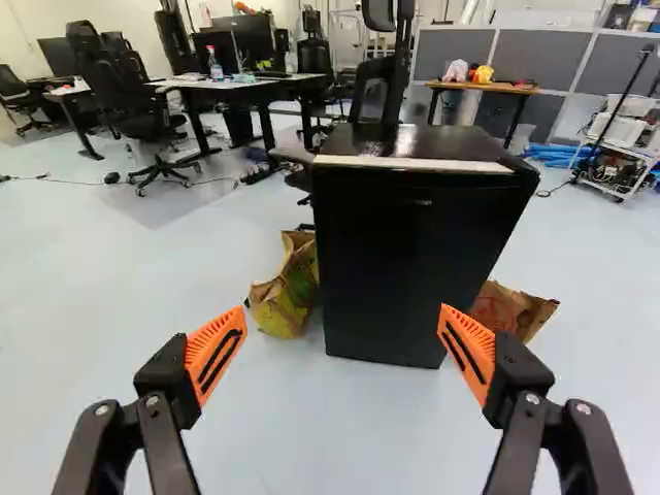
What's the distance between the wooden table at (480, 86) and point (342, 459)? ~303.2 cm
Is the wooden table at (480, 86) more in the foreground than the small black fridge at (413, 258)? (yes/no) No
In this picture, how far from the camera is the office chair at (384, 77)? ~89.9 cm
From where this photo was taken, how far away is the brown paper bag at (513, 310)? ~89.9 cm
